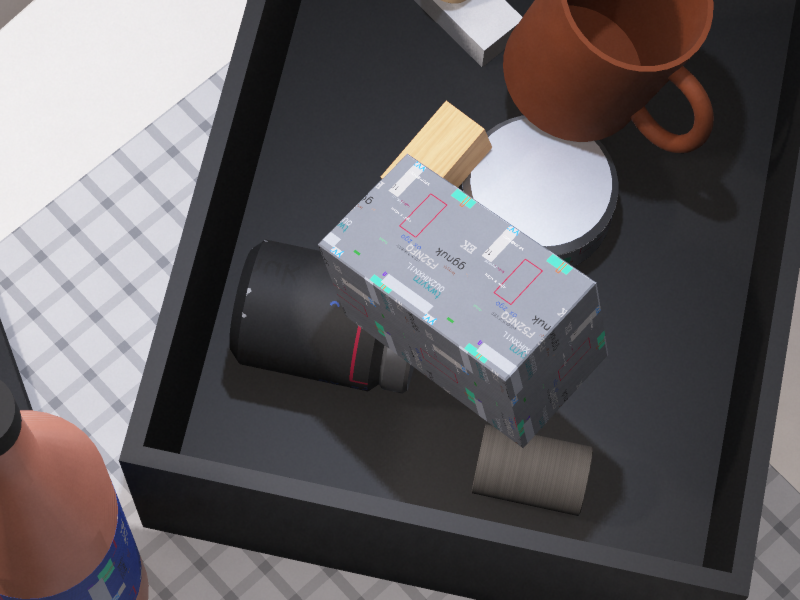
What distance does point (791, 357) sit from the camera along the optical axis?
1.110 m

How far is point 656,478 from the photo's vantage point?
108.0 cm

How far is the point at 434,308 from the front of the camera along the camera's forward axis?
37.30 inches

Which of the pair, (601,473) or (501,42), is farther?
(501,42)

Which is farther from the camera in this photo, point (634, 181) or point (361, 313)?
point (634, 181)

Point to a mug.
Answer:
[602, 85]

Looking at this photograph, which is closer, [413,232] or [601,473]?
[413,232]

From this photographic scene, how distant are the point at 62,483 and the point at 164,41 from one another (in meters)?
0.396

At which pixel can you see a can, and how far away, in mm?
(547,187), 1102 mm

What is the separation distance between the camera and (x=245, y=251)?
3.682ft

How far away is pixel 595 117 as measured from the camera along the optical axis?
107.6 cm

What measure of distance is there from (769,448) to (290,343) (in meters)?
0.250

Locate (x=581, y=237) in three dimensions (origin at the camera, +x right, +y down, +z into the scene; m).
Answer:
(0.098, -0.034, 1.092)

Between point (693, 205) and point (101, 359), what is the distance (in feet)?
1.112

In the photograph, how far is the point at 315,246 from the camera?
112.4 centimetres

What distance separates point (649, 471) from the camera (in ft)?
3.547

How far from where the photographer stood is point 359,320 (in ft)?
3.363

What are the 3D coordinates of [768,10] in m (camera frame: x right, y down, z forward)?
(0.215, -0.169, 1.185)

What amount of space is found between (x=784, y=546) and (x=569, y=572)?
0.526 feet
